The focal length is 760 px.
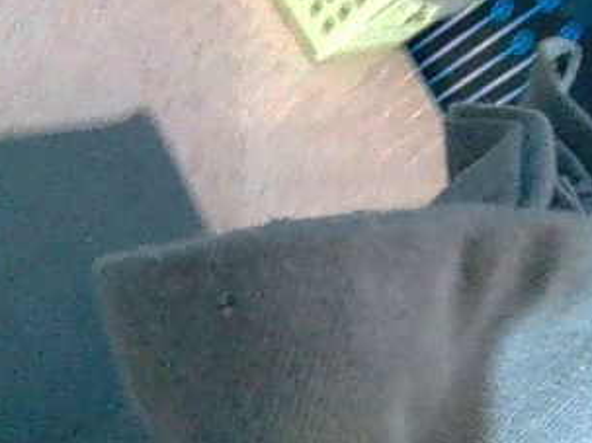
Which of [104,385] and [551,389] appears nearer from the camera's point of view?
[551,389]

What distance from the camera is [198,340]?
0.081 metres

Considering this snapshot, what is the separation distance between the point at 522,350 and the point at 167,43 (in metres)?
0.349

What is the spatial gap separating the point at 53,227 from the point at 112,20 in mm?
144

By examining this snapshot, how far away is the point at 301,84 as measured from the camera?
0.523 m

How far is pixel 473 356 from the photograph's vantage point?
101 mm

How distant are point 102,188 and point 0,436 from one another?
12.2 centimetres

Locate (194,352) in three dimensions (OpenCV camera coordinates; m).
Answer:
(-0.011, 0.014, 0.082)

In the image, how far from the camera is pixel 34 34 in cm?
34.2

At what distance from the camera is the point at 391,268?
86 mm

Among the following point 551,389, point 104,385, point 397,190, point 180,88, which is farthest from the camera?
point 397,190

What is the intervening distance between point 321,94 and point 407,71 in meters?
0.198

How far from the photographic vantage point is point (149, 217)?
1.094ft

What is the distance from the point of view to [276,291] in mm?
81

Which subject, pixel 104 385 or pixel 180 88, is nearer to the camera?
pixel 104 385

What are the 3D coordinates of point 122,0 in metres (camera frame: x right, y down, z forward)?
(-0.090, -0.113, 0.408)

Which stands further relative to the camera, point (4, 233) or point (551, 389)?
point (4, 233)

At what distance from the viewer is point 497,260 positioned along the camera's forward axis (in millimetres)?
98

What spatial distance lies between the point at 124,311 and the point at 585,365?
7.0 centimetres

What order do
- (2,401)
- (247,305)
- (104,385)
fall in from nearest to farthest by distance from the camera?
1. (247,305)
2. (2,401)
3. (104,385)

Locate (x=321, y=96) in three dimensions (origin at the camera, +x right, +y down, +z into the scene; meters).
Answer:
(0.018, -0.085, 0.534)

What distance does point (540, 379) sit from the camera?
108 millimetres

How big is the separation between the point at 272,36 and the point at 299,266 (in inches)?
18.22
